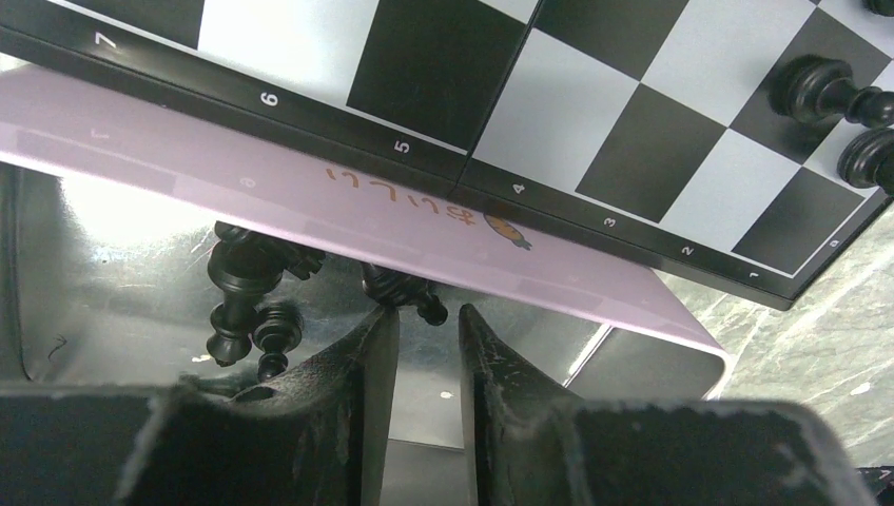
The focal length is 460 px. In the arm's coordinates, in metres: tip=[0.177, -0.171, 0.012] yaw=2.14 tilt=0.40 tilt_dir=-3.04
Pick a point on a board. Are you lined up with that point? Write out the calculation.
Board: at (572, 113)
Going straight down, the gripper lands at: (427, 309)
Error right in the picture ≈ 0.037 m
Error up in the picture ≈ 0.064 m
Picture right, in the arm's axes = (cos(yaw), sin(yaw)) = (cos(2.14), sin(2.14)) = (-0.539, 0.842)
Picture up, in the arm's axes = (-sin(yaw), cos(yaw)) = (-0.842, -0.539)
Move = error right × picture right + error up × picture up = 0.037 × (-0.539, 0.842) + 0.064 × (-0.842, -0.539) = (-0.074, -0.003) m
Goal = tip + move = (0.177, -0.171) + (-0.074, -0.003) = (0.103, -0.174) m
Distance to move = √((-0.074)² + (-0.003)²) = 0.074 m
Lined up (within 0.02 m)? 0.074 ≥ 0.02, so no
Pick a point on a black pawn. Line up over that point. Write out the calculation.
Black pawn: at (395, 289)
Going straight down, the gripper lands at: (427, 309)
Error right in the picture ≈ -0.010 m
Error up in the picture ≈ 0.016 m
Picture right, in the arm's axes = (cos(yaw), sin(yaw)) = (cos(2.14), sin(2.14)) = (-0.539, 0.842)
Picture up, in the arm's axes = (-sin(yaw), cos(yaw)) = (-0.842, -0.539)
Move = error right × picture right + error up × picture up = -0.010 × (-0.539, 0.842) + 0.016 × (-0.842, -0.539) = (-0.008, -0.017) m
Goal = tip + move = (0.177, -0.171) + (-0.008, -0.017) = (0.169, -0.188) m
Distance to move = √((-0.008)² + (-0.017)²) = 0.019 m
Lined up already (within 0.02 m)? 0.019 < 0.02, so yes
